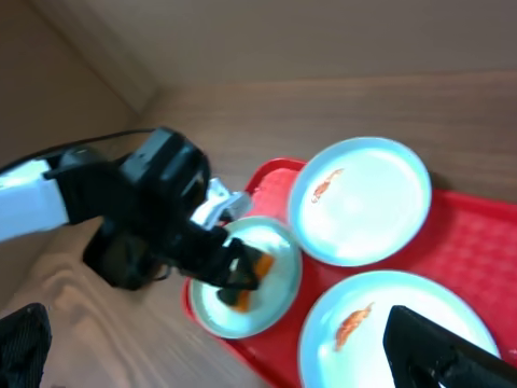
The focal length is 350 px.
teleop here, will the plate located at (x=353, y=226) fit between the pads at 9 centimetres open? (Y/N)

N

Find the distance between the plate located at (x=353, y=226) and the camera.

46.0 centimetres

